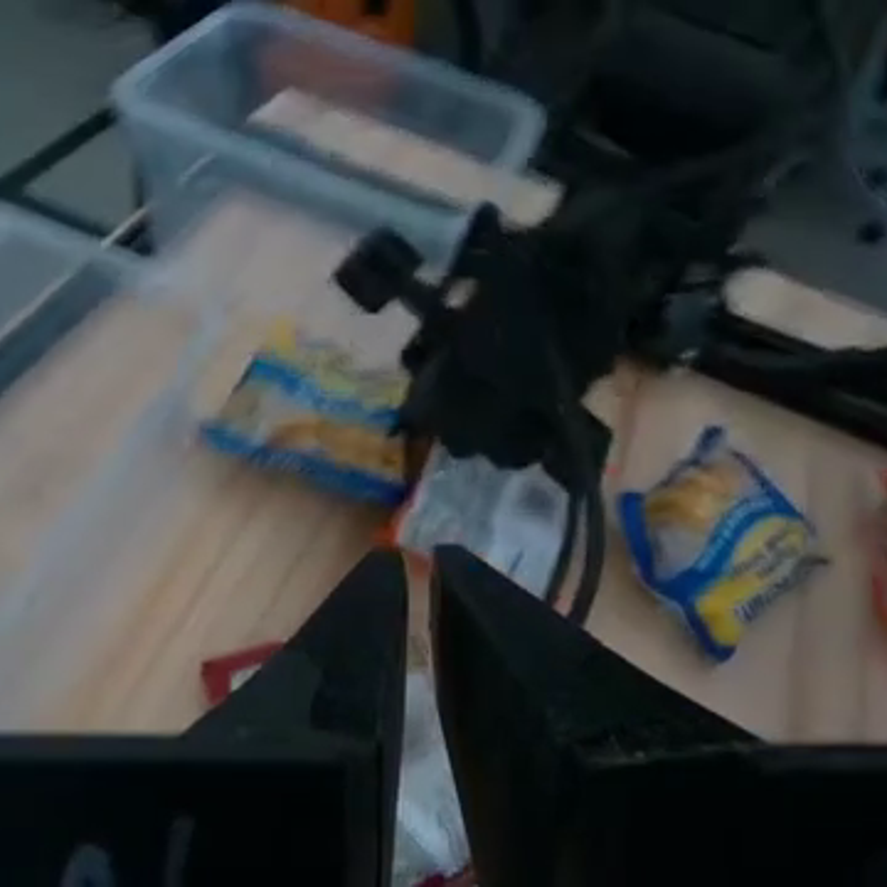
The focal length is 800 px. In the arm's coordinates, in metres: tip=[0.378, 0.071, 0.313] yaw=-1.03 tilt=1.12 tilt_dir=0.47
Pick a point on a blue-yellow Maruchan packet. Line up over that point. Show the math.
Blue-yellow Maruchan packet: pixel (725, 550)
Where the gripper would land: below the picture
Error right in the picture ≈ 0.260 m
Error up in the picture ≈ 0.233 m
Picture right, in the arm's axes = (cos(yaw), sin(yaw)) = (cos(-1.03), sin(-1.03)) = (0.515, -0.857)
Picture up, in the arm's axes = (-sin(yaw), cos(yaw)) = (0.857, 0.515)
Move = error right × picture right + error up × picture up = 0.260 × (0.515, -0.857) + 0.233 × (0.857, 0.515) = (0.334, -0.103) m
Target = tip + move = (0.378, 0.071) + (0.334, -0.103) = (0.712, -0.032) m
Length of the move = √(0.334² + (-0.103)²) = 0.350 m
Already lined up (within 0.02 m)? 0.350 ≥ 0.02, so no
